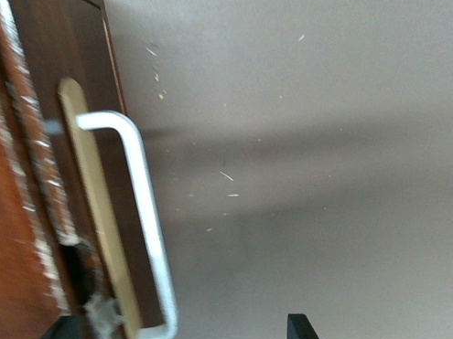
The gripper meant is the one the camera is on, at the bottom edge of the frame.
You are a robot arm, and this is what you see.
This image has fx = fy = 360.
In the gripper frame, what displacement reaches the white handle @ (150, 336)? left by 1.1 in, down by 1.6 in and forward by 2.7 in
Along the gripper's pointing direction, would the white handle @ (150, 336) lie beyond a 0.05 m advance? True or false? true
